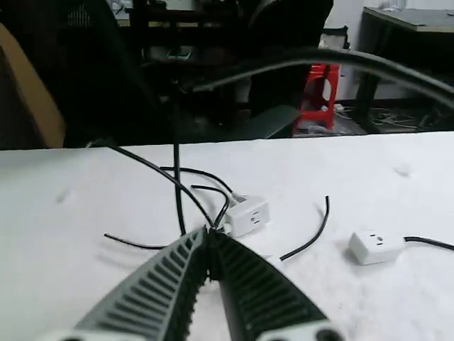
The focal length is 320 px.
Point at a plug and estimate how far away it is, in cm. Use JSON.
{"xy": [372, 246], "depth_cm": 32.0}
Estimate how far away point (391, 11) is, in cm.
242.2
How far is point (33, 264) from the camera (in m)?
0.315
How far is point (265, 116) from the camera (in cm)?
73.2
